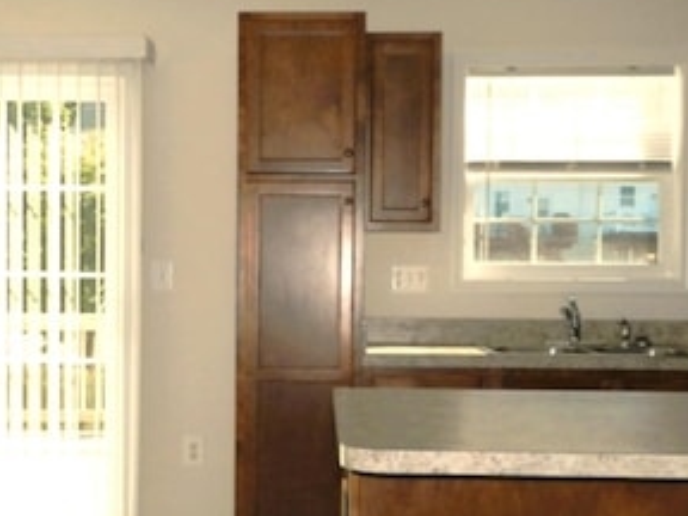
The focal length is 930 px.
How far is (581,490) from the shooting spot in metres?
1.81

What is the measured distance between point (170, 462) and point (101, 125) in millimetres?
1545

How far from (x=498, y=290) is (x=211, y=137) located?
1469 millimetres

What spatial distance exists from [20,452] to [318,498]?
4.59 feet

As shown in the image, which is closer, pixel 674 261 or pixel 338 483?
pixel 338 483

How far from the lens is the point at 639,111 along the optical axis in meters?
4.37

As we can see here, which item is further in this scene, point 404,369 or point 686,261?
point 686,261

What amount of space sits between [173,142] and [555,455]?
2.89 metres

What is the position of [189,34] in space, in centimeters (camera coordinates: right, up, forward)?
(-70, 100, 424)

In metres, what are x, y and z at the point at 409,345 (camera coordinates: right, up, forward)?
(0.29, -0.39, 4.20)

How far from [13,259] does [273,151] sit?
1302 millimetres

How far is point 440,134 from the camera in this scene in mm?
4156

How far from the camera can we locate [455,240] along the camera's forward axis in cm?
428

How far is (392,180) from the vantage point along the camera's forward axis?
3965 millimetres

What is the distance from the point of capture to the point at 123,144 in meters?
4.12

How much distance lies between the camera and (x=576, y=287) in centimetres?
427

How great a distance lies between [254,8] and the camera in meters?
4.23

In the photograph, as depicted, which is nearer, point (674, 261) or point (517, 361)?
point (517, 361)

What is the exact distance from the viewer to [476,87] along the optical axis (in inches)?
171

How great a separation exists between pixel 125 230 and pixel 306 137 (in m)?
0.97

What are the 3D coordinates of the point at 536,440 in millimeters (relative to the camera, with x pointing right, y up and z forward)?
(371, -357, 1822)
